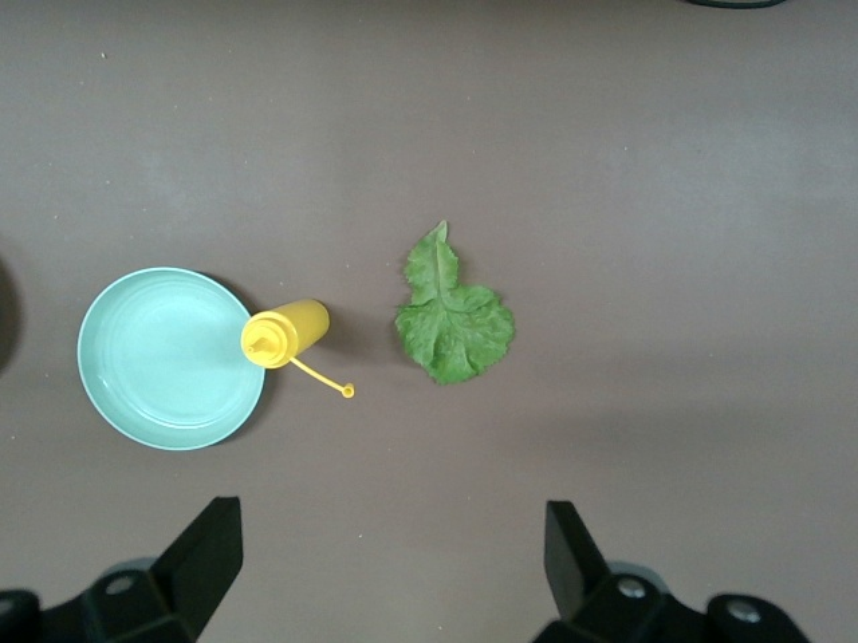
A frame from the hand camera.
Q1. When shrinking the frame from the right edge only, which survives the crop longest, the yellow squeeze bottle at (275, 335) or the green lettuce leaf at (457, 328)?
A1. the yellow squeeze bottle

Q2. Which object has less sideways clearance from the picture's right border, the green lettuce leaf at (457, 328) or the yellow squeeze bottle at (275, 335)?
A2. the green lettuce leaf

